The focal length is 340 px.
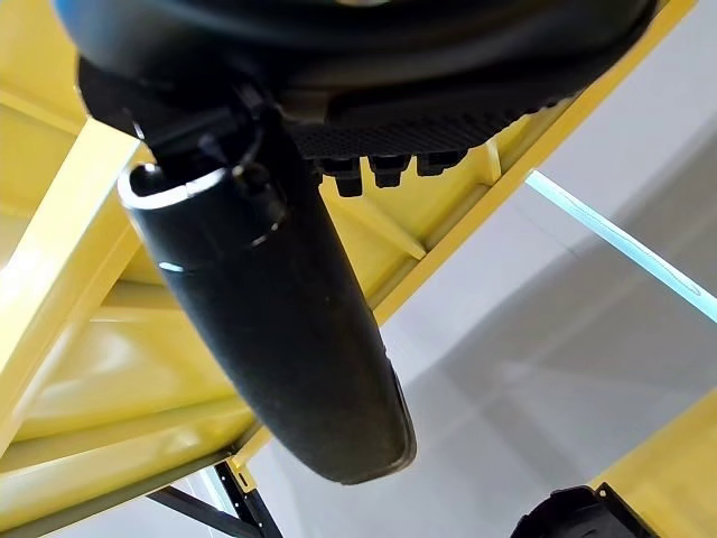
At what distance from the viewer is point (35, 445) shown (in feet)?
0.692

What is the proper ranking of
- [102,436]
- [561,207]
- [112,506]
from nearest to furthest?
1. [102,436]
2. [112,506]
3. [561,207]

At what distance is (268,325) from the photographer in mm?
61

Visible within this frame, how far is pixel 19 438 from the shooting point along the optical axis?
0.204 m

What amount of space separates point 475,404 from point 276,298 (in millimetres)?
739

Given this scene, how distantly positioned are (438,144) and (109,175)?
121mm

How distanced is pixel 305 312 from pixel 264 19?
0.142 feet

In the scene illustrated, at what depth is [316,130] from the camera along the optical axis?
0.198 ft

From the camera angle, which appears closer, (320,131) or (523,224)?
(320,131)

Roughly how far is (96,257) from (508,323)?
69.3 cm

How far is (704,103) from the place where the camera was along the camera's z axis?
573 millimetres

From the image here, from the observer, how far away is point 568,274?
0.647 m

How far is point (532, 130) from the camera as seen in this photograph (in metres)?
0.376

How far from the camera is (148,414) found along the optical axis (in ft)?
0.900

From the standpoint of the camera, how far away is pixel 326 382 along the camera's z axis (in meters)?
0.069

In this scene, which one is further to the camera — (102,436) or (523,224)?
(523,224)

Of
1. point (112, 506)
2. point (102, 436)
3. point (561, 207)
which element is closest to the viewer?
point (102, 436)

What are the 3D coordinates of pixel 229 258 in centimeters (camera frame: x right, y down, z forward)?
(-2.0, -0.3, 5.4)

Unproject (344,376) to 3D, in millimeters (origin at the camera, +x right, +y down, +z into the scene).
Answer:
(-2, 19, 69)

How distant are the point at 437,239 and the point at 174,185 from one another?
380mm

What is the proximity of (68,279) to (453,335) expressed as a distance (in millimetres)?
684

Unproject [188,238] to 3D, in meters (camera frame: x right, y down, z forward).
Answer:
(-0.026, -0.007, 0.053)

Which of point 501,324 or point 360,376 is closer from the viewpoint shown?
point 360,376
